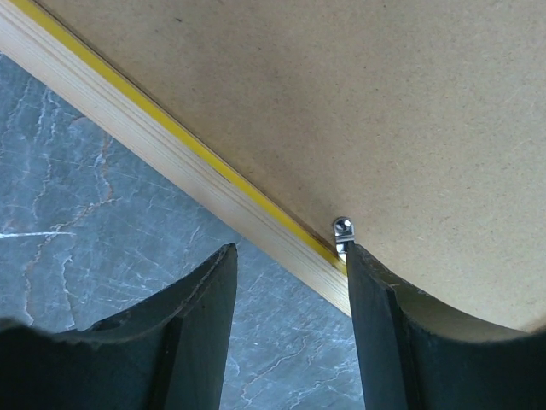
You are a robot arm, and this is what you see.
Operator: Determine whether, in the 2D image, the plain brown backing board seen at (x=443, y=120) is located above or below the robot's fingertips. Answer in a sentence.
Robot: In the 2D image, the plain brown backing board seen at (x=443, y=120) is above the robot's fingertips.
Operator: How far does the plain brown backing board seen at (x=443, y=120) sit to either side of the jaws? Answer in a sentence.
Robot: The sideways correction needed to align the end effector with the plain brown backing board seen at (x=443, y=120) is 2.2 inches right.
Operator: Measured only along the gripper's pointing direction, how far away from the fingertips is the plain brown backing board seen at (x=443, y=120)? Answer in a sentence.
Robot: For the fingertips to be even with the plain brown backing board seen at (x=443, y=120), the arm must advance 1.2 inches.
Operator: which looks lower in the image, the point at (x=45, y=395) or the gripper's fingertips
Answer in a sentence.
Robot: The point at (x=45, y=395) is lower in the image.
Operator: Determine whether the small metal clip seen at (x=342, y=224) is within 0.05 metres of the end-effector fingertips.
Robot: Yes.
